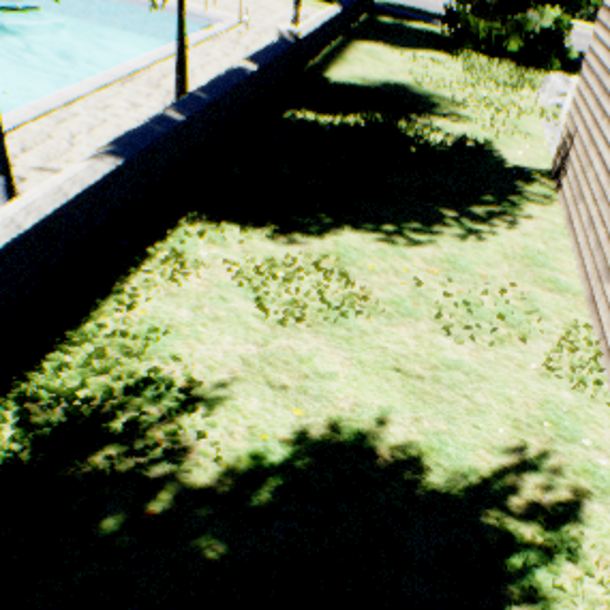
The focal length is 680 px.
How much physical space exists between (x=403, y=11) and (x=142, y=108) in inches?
735

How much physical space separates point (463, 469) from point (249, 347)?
2.46 metres

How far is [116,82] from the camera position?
13.8 m

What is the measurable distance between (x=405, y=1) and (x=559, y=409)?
29246 millimetres

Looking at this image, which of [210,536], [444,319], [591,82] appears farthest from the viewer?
[591,82]

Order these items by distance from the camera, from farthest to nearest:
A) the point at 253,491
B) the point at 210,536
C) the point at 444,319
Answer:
the point at 444,319 > the point at 253,491 > the point at 210,536

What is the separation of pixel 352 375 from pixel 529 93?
16.1m

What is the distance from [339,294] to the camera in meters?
8.09

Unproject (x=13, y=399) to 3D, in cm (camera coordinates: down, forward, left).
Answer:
(79, 592, 219)

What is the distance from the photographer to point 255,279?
26.6 feet

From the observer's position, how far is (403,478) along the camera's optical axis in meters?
5.48

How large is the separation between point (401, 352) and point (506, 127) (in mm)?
10759

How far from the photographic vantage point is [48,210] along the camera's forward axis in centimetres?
712

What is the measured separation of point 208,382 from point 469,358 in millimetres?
2723

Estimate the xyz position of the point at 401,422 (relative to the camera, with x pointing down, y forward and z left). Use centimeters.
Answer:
(108, 613, -89)

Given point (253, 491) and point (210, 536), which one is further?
point (253, 491)

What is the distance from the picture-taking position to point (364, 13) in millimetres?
26018

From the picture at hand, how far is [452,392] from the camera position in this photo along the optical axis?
21.7 ft

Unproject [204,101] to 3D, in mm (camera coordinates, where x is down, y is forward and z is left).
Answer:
(-2824, 10896, 1294)

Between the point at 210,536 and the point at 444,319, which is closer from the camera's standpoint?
the point at 210,536

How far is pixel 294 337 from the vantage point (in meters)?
7.19

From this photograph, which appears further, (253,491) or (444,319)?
(444,319)

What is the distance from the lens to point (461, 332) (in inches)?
302
